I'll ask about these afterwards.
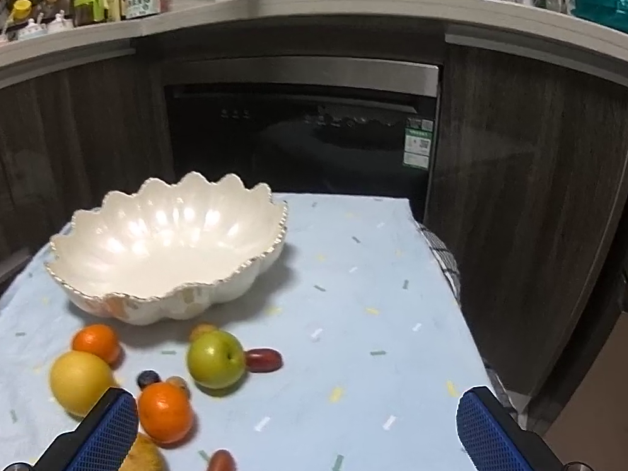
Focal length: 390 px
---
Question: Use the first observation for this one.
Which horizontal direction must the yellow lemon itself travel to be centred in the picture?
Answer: Right

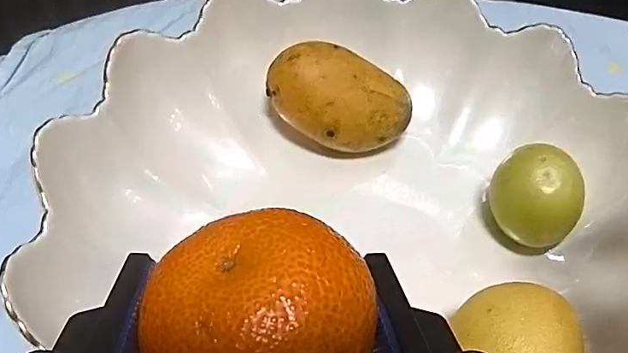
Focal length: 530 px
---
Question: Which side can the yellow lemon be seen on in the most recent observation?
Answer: Right

